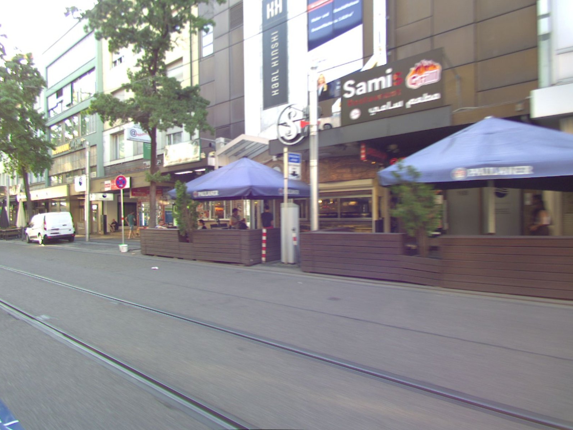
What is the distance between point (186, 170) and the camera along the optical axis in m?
17.3

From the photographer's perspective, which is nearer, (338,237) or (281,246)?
(338,237)

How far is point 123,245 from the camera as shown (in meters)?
18.0

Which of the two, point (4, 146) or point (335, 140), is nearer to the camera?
point (335, 140)

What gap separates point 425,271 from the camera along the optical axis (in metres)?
7.16

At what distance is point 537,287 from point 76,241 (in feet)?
77.2

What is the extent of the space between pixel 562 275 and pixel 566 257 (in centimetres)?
28

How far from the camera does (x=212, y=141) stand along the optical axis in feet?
52.3

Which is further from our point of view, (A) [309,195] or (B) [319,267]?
(A) [309,195]

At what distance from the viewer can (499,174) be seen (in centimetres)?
648

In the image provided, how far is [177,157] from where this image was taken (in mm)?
16477

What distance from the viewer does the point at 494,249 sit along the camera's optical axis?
6.33 m

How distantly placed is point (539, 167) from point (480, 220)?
5769 mm

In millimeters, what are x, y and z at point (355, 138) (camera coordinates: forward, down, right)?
(11022, -2251, 2074)

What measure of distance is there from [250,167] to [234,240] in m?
2.89

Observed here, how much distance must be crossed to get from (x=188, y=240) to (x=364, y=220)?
651cm

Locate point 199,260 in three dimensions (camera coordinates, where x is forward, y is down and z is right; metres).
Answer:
(11.31, 1.41, -2.80)

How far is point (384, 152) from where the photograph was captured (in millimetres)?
12171

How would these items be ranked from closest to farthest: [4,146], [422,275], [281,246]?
[422,275], [281,246], [4,146]

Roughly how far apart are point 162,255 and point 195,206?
2.43m

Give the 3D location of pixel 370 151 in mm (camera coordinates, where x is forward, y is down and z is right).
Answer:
(11289, -1916, 2597)

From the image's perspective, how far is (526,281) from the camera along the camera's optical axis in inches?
245

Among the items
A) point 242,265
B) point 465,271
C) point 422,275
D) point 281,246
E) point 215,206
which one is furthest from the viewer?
point 215,206
